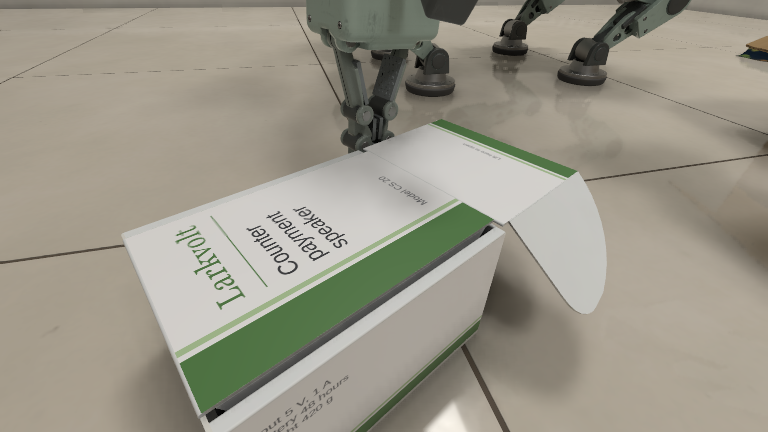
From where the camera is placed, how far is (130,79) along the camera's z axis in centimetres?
68.7

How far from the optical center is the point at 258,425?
4.44 inches

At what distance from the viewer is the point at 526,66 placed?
0.835m

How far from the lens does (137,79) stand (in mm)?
688

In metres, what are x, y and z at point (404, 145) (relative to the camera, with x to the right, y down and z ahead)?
(0.015, -0.052, 0.260)

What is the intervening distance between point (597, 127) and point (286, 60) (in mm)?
681

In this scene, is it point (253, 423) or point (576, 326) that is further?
point (576, 326)

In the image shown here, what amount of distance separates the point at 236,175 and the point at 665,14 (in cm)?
82.0

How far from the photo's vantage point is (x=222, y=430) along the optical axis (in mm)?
104

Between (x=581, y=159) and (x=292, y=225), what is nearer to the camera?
(x=292, y=225)

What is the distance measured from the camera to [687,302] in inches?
10.18

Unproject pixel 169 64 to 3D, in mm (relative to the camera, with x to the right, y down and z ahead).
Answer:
(-483, -341, 786)

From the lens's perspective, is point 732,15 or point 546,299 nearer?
point 546,299

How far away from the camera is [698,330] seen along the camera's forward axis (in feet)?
0.784

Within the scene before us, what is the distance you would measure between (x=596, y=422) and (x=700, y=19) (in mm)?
2255

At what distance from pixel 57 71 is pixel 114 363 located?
2.697 ft

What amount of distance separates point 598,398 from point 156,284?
0.238 metres

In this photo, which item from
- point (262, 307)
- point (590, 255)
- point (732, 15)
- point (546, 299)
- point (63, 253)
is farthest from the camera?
point (732, 15)

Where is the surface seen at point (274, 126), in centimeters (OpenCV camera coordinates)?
(-16.0, -13.1, 51.1)

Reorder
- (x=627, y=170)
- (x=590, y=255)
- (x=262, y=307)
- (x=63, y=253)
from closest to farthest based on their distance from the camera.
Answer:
(x=262, y=307), (x=590, y=255), (x=63, y=253), (x=627, y=170)

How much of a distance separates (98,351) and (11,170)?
330mm

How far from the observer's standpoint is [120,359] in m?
0.214

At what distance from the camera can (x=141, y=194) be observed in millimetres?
360
